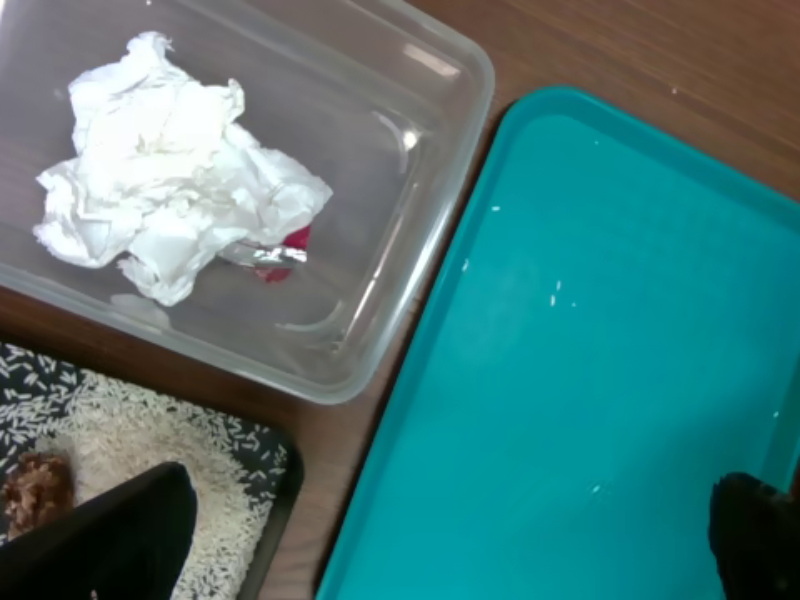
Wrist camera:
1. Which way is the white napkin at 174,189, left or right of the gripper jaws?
left
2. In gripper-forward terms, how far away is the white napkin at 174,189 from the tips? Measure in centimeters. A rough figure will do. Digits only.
20
